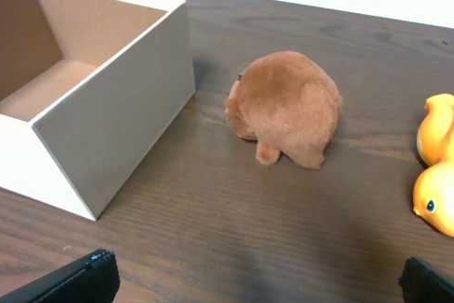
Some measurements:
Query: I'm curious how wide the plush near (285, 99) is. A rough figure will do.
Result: About 0.10 m
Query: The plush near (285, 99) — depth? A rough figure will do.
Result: About 0.24 m
